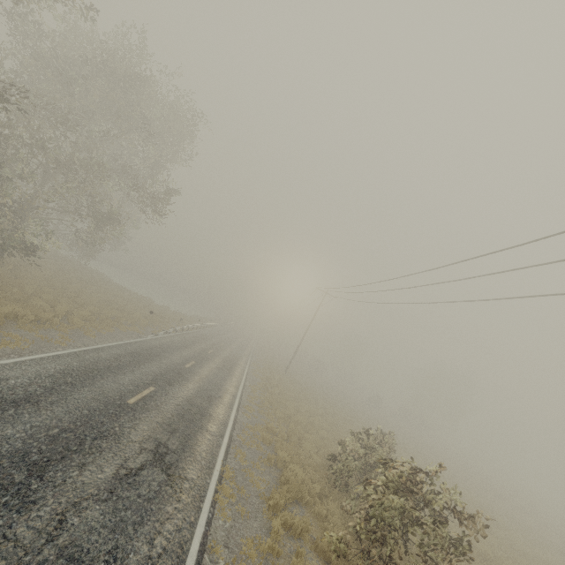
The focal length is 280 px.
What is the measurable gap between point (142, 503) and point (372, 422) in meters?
31.6

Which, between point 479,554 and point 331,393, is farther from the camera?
point 331,393

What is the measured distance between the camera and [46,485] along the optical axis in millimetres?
5293

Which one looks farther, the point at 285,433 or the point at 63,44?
the point at 63,44

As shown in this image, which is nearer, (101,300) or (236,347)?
(101,300)

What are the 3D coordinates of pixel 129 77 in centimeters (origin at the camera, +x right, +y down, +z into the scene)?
(-906, -1215, 1672)

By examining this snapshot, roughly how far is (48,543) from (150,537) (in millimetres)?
1721

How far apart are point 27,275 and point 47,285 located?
5.48 ft

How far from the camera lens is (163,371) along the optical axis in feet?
47.2

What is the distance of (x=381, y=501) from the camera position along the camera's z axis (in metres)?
7.29

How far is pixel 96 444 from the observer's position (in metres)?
6.99

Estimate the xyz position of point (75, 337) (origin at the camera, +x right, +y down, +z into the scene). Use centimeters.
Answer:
(-996, 266, 1359)

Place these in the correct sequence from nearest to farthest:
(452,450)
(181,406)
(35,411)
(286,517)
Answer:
(35,411)
(286,517)
(181,406)
(452,450)

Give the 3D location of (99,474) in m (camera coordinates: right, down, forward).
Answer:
(-4.00, 4.19, 6.17)

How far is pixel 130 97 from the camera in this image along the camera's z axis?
17516 millimetres

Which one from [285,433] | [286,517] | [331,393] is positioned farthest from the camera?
[331,393]

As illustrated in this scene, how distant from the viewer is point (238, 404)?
624 inches

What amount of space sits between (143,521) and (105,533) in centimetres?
80

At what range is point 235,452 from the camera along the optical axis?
10.7 metres

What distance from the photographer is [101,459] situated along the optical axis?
6.61m

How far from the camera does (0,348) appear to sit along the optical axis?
9484mm
